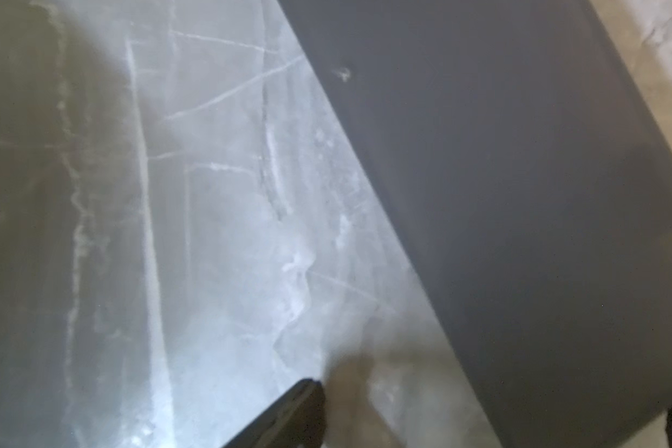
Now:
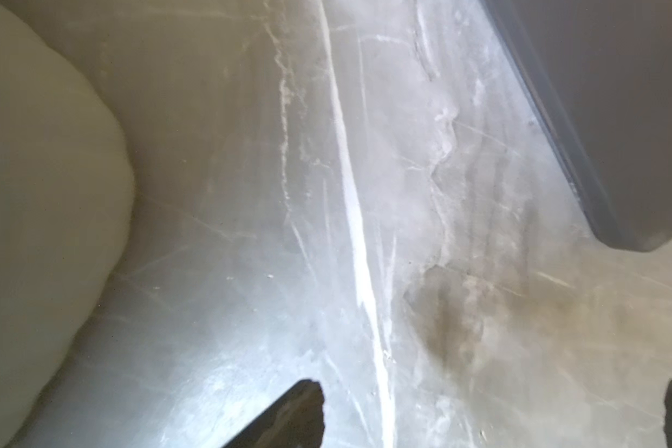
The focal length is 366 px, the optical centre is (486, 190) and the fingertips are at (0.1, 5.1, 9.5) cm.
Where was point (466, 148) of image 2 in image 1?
[323, 306]
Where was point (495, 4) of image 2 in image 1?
[352, 135]
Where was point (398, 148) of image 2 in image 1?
[231, 310]
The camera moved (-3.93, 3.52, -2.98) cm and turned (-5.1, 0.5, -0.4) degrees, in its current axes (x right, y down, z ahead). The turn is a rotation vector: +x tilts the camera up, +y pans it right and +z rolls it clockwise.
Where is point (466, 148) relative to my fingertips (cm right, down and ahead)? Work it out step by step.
Match in image 1: (323, 306)
Lens distortion: small
Corrected for the turn = (323, 306) rotated by (5.1, -0.5, 0.4) degrees = (322, 270)
Disparity in x = 322 − 466 = -144 px
Pixels from centre = 322 − 486 = -164 px
Depth = (focal length × move right − pixels from centre × move ahead) ÷ disparity = (366 × (-3.93) − (-164) × (-2.98)) ÷ (-144) = (-1438.38 − 488.72) ÷ (-144) = -1927.1 ÷ (-144) = 13.4 cm
Right of the camera = (x − centre x) × depth ÷ focal length = (466 − 486) × 13.4 ÷ 366 = -0.7 cm
Down from the camera = (y − centre y) × depth ÷ focal length = (148 − 190) × 13.4 ÷ 366 = -1.5 cm
Offset = (right, down, depth) − fingertips = (-0.7, -1.5, 13.4) − (0.1, 5.1, 9.5) = (-0.8, -6.6, 3.9) cm
If I closed now, would that point be between the fingertips? no
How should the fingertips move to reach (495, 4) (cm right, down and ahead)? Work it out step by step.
Match in image 1: (352, 135)
Lens distortion: small
Corrected for the turn = (352, 135) rotated by (5.1, -0.5, 0.4) degrees = (346, 100)
Disparity in x = 346 − 495 = -149 px
Pixels from centre = 346 − 486 = -140 px
Depth = (focal length × move right − pixels from centre × move ahead) ÷ disparity = (366 × (-3.93) − (-140) × (-2.98)) ÷ (-149) = (-1438.38 − 417.2) ÷ (-149) = -1855.58 ÷ (-149) = 12.5 cm
Right of the camera ≈ 0.3 cm
Down from the camera ≈ -6.0 cm
Offset = (right, down, depth) − fingertips = (0.3, -6.0, 12.5) − (0.1, 5.1, 9.5) = (0.2, -11.1, 3.0) cm
If I closed now, would that point be between the fingertips? no
